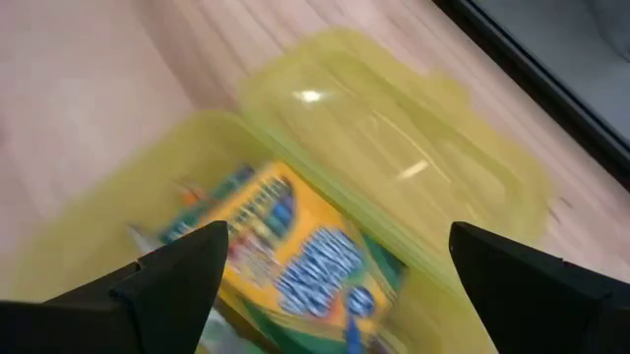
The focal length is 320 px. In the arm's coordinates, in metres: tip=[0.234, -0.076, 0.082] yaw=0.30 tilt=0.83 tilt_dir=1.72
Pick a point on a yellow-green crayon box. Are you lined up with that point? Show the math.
Yellow-green crayon box: at (294, 250)
Spot straight below the gripper: (313, 269)
Gap right in the picture ≈ -0.011 m
Gap up in the picture ≈ 0.010 m
Picture right, in the arm's axes = (cos(yaw), sin(yaw)) = (cos(0.30), sin(0.30)) = (0.955, 0.296)
Picture up, in the arm's axes = (-sin(yaw), cos(yaw)) = (-0.296, 0.955)
Move = gap right × picture right + gap up × picture up = -0.011 × (0.955, 0.296) + 0.010 × (-0.296, 0.955) = (-0.013, 0.006) m
Goal = tip + move = (0.234, -0.076) + (-0.013, 0.006) = (0.221, -0.070) m
Length of the move = √((-0.013)² + 0.006²) = 0.014 m
Lined up (within 0.02 m)? 0.014 < 0.02, so yes
